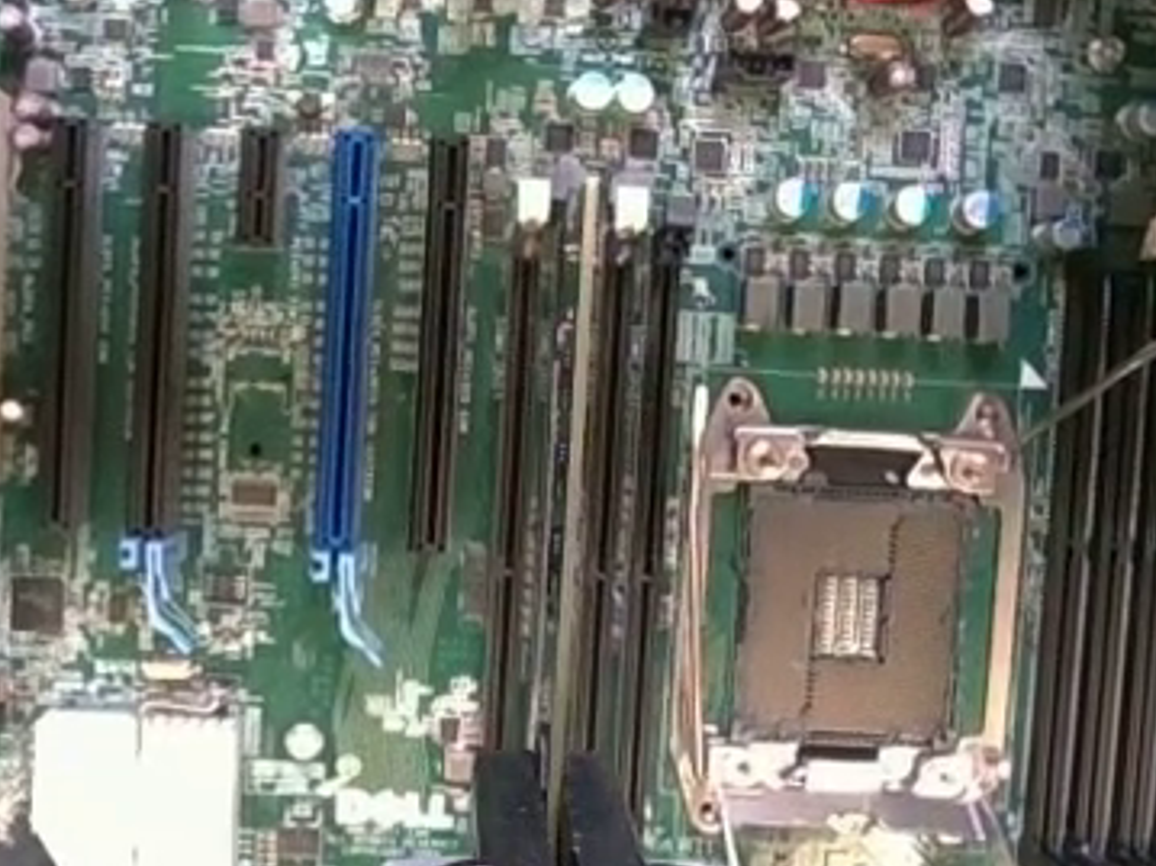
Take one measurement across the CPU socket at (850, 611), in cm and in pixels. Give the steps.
Real size ≈ 8.2 cm
Edges: (838, 795), (862, 429)
Size in pixels = √((862 - 838)² + (795 - 429)²) = 367 px
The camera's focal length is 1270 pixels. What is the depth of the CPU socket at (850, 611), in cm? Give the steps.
Depth = focal length × real size / size in pixels = 1270 × 8.2 / 367 = 28.4 cm
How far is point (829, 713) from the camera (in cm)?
28.4
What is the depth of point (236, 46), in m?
0.276
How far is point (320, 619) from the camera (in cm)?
28.2
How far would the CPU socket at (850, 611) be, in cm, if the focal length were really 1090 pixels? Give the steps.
Depth = focal length × real size / size in pixels = 1090 × 8.2 / 367 = 24.4 cm
